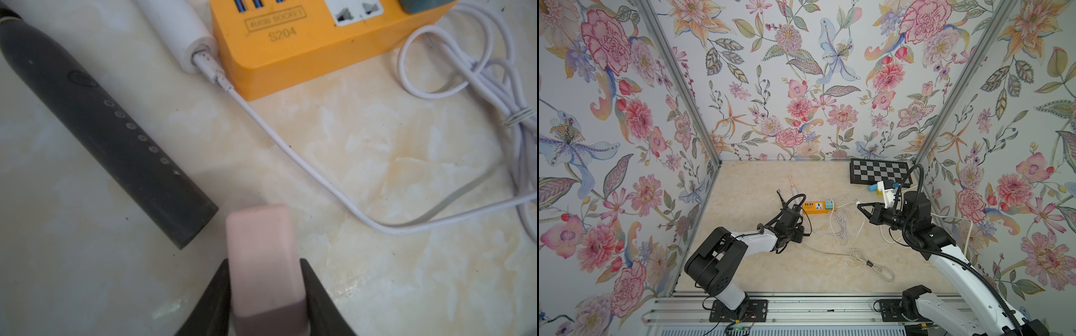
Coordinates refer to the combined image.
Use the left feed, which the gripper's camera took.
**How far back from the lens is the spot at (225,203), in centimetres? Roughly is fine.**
11 centimetres.

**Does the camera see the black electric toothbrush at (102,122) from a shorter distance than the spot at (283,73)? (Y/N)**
Y.

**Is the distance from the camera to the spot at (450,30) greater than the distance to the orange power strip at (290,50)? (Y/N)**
Y.

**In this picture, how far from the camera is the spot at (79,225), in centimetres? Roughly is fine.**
9 centimetres.

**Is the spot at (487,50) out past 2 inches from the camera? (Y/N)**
Y.

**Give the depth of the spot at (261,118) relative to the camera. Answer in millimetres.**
108 millimetres.

